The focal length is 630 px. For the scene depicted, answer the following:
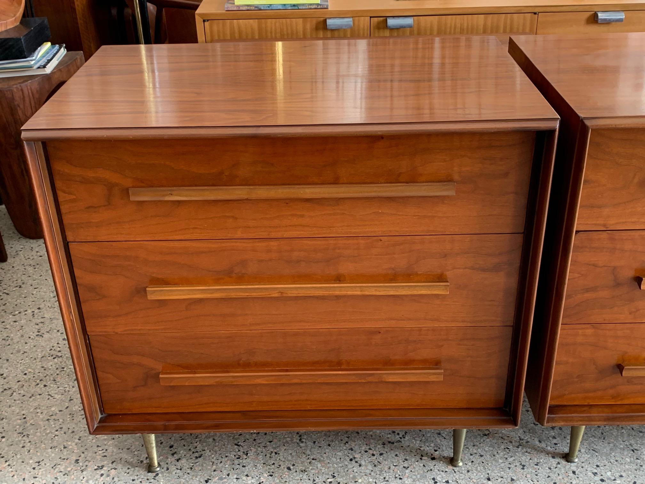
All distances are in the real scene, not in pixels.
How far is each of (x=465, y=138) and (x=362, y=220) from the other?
0.72ft

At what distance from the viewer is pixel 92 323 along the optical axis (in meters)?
1.17

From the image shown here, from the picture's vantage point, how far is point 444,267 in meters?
1.13

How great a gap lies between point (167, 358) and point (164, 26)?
100 inches

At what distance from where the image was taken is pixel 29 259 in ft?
7.04

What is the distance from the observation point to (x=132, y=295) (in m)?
1.15

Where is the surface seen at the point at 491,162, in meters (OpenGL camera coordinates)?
(0.28, 0.13, -1.03)

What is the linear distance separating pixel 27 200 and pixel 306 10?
116 centimetres

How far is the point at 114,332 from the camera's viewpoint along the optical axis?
1.19 metres

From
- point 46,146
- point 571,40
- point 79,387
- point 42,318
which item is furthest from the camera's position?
point 42,318

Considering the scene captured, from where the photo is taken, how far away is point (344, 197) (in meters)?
1.05

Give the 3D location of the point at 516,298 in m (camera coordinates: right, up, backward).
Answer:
(0.36, -0.10, -1.16)

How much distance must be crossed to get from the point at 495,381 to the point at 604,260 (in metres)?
0.32

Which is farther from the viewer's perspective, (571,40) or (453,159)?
(571,40)

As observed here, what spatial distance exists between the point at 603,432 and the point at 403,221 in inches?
30.8

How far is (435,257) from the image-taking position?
3.68 ft

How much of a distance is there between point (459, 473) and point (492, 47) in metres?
0.92

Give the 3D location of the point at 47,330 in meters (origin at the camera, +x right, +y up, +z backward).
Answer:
(-0.79, -0.25, -1.81)

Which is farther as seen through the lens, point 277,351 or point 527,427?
point 527,427

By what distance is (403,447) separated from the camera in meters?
1.42

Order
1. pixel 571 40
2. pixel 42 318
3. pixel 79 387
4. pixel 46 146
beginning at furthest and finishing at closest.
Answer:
pixel 42 318 → pixel 571 40 → pixel 79 387 → pixel 46 146

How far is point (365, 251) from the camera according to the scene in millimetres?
1116

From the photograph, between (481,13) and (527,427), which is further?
(481,13)
